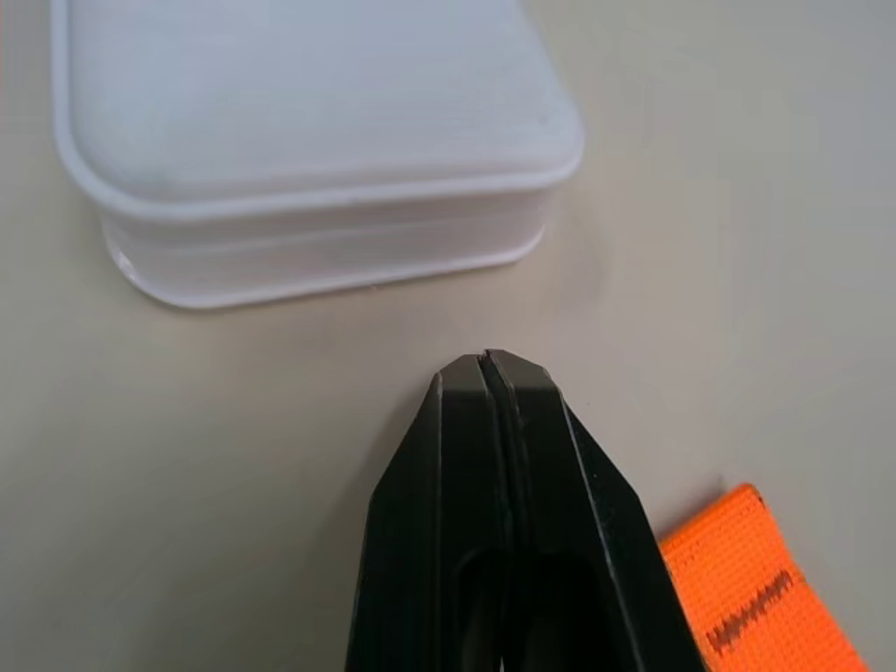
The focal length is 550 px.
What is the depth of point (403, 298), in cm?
10.8
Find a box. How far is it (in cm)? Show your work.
Position in the image: (308, 139)
Endpoints: (60, 154), (581, 154)
Span in pixels = 581 - 60 = 521 px
True span: about 8.1 cm
Depth = focal length * true span / span in pixels = 550 * 8.1 / 521 = 8.6 cm
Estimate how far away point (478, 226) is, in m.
0.098
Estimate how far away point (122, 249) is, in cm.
8.7
